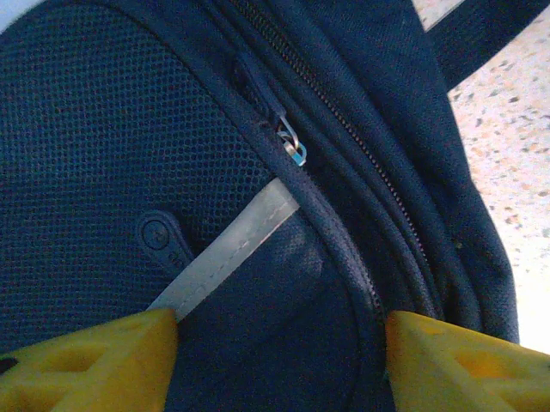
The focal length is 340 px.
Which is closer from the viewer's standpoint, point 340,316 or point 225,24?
point 340,316

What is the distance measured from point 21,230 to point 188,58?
0.077 meters

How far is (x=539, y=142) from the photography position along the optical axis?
124 millimetres

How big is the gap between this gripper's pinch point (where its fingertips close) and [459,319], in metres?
0.059

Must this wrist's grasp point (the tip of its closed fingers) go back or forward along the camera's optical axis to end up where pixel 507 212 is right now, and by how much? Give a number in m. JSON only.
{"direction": "forward", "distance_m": 0.037}

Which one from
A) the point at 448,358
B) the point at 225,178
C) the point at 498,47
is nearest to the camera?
the point at 448,358

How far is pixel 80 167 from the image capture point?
10.2 centimetres

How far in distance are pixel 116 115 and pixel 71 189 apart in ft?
0.092

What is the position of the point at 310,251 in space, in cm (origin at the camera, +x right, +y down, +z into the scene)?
(0.9, 1.1, 8.1)

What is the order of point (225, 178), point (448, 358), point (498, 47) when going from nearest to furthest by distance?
point (448, 358), point (225, 178), point (498, 47)

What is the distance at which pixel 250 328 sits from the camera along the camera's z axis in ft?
0.288

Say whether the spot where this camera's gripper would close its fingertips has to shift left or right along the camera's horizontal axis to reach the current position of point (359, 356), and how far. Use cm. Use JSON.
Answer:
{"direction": "right", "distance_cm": 2.0}

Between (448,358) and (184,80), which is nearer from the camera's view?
(448,358)

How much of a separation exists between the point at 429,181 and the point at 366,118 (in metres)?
0.028

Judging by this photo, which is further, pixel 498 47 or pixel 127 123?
pixel 498 47

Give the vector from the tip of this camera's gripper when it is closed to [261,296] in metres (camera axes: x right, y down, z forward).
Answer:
(-0.005, -0.011, -0.008)

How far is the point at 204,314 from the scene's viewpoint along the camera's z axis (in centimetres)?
8.9

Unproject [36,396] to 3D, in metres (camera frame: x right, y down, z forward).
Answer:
(-0.043, 0.035, 0.060)

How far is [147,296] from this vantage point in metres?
0.095

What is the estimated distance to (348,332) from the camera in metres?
0.083

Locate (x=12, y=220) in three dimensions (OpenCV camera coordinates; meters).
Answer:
(-0.085, 0.005, 0.107)

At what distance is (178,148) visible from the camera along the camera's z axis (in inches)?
3.60

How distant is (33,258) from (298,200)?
3.47 inches

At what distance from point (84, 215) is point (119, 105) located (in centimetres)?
3.5

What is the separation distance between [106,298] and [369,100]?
0.099 meters

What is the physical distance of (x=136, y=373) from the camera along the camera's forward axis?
0.069m

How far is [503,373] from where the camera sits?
66 millimetres
